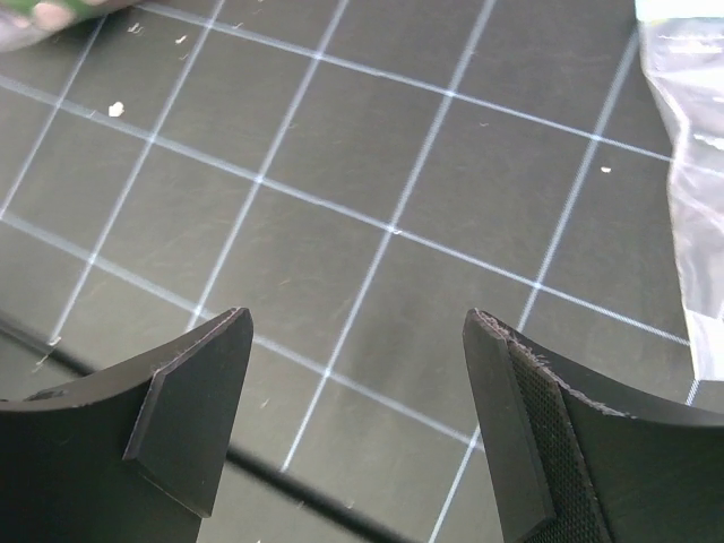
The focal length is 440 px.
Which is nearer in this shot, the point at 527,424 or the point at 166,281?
the point at 527,424

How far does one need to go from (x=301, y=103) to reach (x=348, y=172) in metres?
0.070

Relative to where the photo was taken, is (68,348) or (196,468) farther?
(68,348)

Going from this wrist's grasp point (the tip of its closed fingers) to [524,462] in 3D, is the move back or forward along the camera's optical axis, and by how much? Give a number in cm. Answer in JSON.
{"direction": "back", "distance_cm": 5.5}

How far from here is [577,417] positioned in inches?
2.85

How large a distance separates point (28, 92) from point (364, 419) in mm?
409

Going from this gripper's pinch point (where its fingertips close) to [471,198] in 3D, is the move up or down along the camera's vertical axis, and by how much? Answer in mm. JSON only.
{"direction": "up", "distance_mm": 68}

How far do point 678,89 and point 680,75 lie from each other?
1.0 centimetres

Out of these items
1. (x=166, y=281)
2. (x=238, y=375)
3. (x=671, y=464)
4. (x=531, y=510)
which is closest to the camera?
(x=671, y=464)

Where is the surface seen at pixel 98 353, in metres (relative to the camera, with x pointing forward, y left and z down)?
(0.335, 0.202, 0.063)

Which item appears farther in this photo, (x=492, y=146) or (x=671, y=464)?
(x=492, y=146)

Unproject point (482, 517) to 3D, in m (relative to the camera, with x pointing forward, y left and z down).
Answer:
(0.268, -0.072, 0.150)

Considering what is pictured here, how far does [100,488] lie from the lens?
6.7 cm

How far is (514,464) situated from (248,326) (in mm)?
88

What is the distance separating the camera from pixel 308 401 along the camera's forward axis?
30.0 centimetres

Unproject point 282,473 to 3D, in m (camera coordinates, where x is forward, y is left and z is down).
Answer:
(0.295, 0.055, 0.135)

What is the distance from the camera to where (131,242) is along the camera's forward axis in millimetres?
346

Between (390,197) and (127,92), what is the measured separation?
0.817 ft

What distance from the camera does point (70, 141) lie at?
1.230ft

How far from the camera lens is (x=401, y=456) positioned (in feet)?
0.928

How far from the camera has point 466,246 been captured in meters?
0.298

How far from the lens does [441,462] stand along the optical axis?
0.911 ft

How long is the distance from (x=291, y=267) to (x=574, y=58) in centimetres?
24.7

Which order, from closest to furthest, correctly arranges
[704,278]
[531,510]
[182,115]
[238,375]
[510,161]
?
[531,510] → [238,375] → [704,278] → [510,161] → [182,115]

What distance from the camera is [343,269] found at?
12.24 inches

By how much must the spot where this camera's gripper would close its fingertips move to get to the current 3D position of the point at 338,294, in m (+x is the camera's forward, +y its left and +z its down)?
(0.159, 0.015, -0.002)

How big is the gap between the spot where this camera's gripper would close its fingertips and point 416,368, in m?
0.153
